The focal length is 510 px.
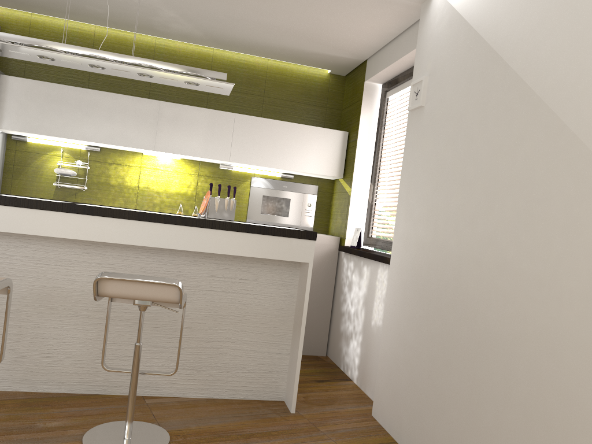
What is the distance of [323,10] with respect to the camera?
3578 millimetres

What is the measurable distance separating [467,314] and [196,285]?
165 centimetres

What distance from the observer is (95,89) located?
4557 millimetres

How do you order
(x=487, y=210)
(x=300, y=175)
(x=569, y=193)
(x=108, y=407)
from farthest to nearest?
(x=300, y=175) → (x=108, y=407) → (x=487, y=210) → (x=569, y=193)

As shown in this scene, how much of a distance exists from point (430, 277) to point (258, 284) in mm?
1113

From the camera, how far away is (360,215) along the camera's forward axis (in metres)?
4.57

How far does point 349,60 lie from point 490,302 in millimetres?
2985

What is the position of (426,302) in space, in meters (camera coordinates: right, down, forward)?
(0.71, 0.44, 2.79)

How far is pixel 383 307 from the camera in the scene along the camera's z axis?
360 centimetres

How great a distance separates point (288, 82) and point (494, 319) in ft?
11.1

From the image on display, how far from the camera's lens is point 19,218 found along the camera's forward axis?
9.16ft

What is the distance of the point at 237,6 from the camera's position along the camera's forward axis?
3686mm

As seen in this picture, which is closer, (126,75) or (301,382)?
(126,75)

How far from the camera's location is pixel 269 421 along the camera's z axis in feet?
9.86

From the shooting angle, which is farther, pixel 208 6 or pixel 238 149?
pixel 238 149

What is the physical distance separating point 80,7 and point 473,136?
3.29 metres

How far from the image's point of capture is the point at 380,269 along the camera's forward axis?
3.73m

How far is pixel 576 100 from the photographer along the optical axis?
6.18 feet

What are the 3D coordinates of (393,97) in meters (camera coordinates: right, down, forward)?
(2.47, -3.15, 12.94)

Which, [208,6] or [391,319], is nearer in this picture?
[391,319]

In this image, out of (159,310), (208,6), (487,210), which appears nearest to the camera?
(487,210)

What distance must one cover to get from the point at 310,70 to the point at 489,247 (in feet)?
10.6

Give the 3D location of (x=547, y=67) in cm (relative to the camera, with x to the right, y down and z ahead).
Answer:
(101, -62, 206)
